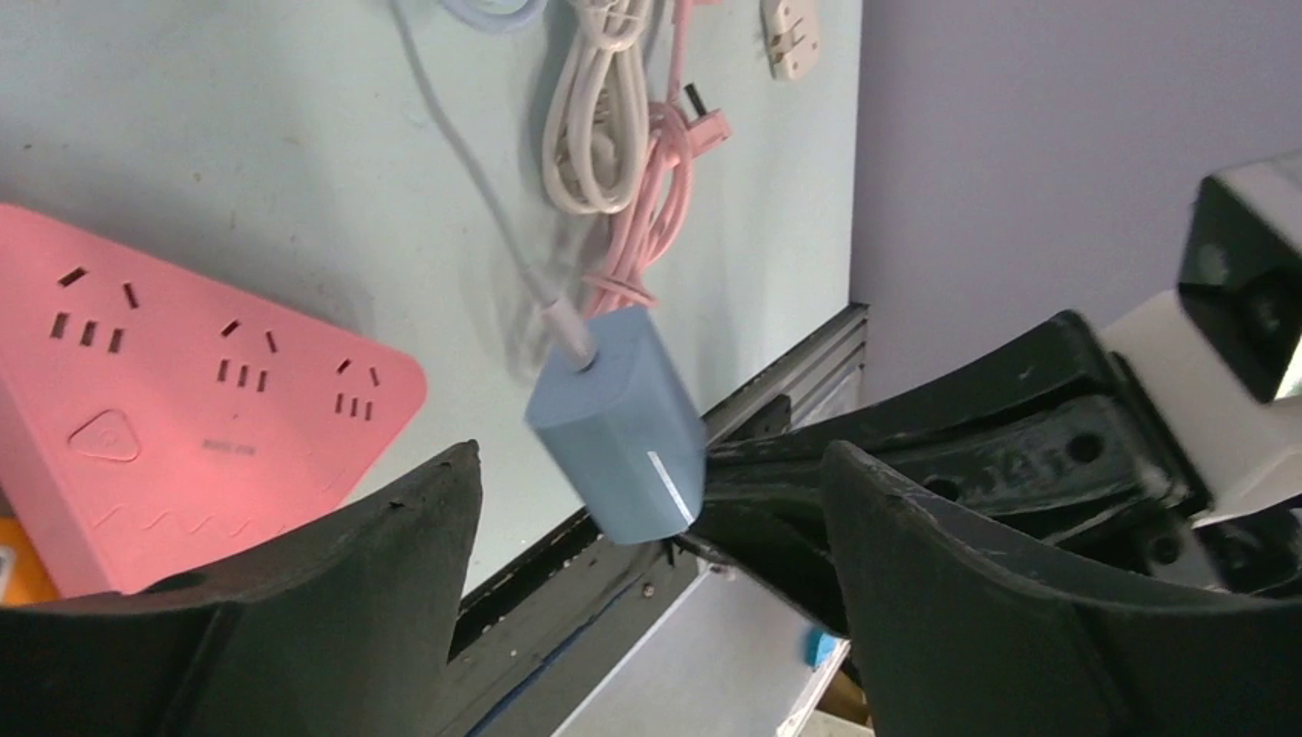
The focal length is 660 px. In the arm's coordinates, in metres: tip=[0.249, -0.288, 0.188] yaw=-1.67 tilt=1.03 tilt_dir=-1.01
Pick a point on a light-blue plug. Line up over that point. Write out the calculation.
Light-blue plug: at (611, 418)
Going straight down, the gripper lands at: (648, 453)
Offset right in the picture: about -0.008 m
Offset up in the picture: about 0.010 m
Picture right, in the arm's axes = (cos(yaw), sin(yaw)) = (cos(-1.67), sin(-1.67)) = (-0.099, -0.995)
Picture up, in the arm's axes = (-sin(yaw), cos(yaw)) = (0.995, -0.099)
Move = offset right * picture right + offset up * picture up = -0.008 * (-0.099, -0.995) + 0.010 * (0.995, -0.099) = (0.011, 0.007) m
New position = tip + move = (0.249, -0.288) + (0.011, 0.007) = (0.260, -0.281) m
Distance to move = sqrt(0.011^2 + 0.007^2) = 0.013 m
Lined up already (within 0.02 m)? 0.013 < 0.02, so yes
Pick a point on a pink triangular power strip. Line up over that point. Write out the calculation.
Pink triangular power strip: at (204, 413)
Going straight down, the gripper lands at: (648, 453)
Offset right in the picture: about -0.042 m
Offset up in the picture: about -0.010 m, ignoring height (the point only appears above the landing spot because of the viewpoint)
Picture right, in the arm's axes = (cos(yaw), sin(yaw)) = (cos(-1.67), sin(-1.67)) = (-0.099, -0.995)
Picture up, in the arm's axes = (-sin(yaw), cos(yaw)) = (0.995, -0.099)
Move = offset right * picture right + offset up * picture up = -0.042 * (-0.099, -0.995) + (-0.010) * (0.995, -0.099) = (-0.006, 0.043) m
New position = tip + move = (0.249, -0.288) + (-0.006, 0.043) = (0.243, -0.245) m
Distance to move = sqrt((-0.006)^2 + 0.043^2) = 0.043 m
Lined up already (within 0.02 m)? 0.043 >= 0.02, so no
